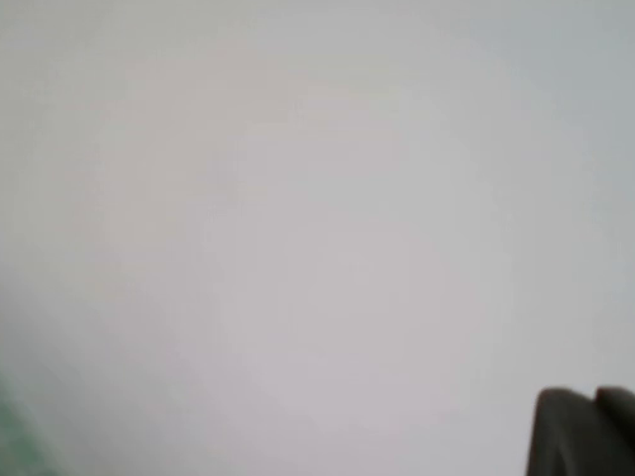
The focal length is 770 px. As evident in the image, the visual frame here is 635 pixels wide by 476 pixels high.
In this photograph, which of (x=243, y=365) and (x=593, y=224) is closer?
(x=593, y=224)

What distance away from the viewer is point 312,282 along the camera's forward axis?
526 millimetres

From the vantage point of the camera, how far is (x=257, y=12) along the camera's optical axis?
22.15 inches

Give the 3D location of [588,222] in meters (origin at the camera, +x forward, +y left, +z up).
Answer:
(0.427, -0.147, 0.009)

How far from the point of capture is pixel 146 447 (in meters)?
0.61

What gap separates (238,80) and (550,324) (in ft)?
0.93

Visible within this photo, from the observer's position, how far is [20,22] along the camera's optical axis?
721 millimetres

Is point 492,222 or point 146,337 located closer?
point 492,222

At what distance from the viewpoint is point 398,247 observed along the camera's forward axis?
491 mm

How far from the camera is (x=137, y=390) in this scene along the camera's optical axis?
0.62 metres

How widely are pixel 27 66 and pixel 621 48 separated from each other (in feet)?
1.73

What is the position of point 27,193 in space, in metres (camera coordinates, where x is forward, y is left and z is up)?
(0.707, 0.269, 0.042)

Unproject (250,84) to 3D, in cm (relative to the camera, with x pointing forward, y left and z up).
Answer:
(56.4, 4.9, 11.3)

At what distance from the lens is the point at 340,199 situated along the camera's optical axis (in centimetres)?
51.6

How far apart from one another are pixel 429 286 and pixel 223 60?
0.24 metres

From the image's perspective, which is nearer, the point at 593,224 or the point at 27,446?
the point at 593,224

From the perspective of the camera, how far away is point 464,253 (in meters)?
0.47

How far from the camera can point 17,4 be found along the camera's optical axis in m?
0.73

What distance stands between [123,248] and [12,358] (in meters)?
0.18

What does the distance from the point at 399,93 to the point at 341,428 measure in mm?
223

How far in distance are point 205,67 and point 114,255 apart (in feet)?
0.58
